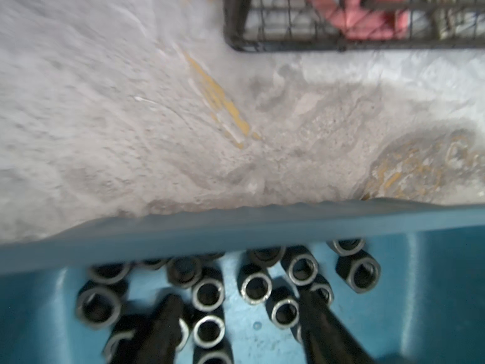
Operator: Distance the end effector must still advance to draw even with the nut @ (359, 269) in centimetres?
Robot: Approximately 2.8cm
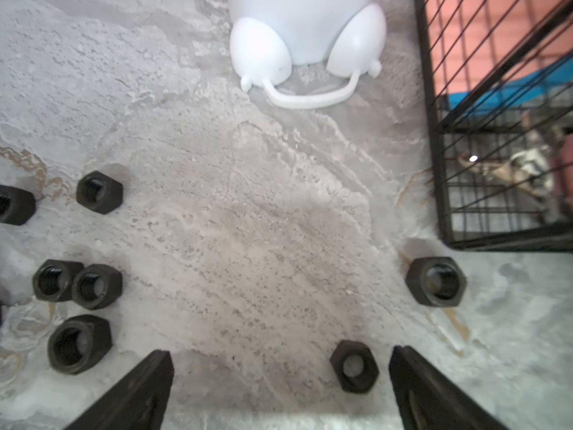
Operator: Distance the end effector must still advance to draw even with the small black hexagonal nut @ (80, 342) in centimetres?
Robot: Approximately 1.4cm
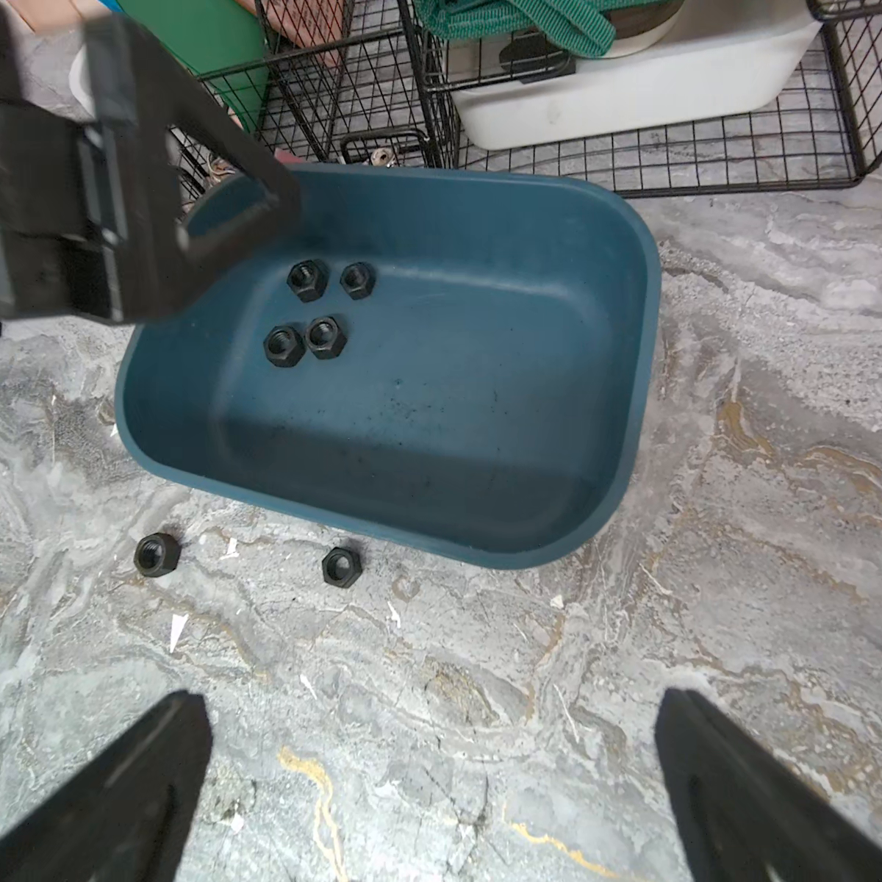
Operator: Distance the end effector must still advance to draw even with the nut @ (285, 347) in centimetres?
Robot: Approximately 23.3cm
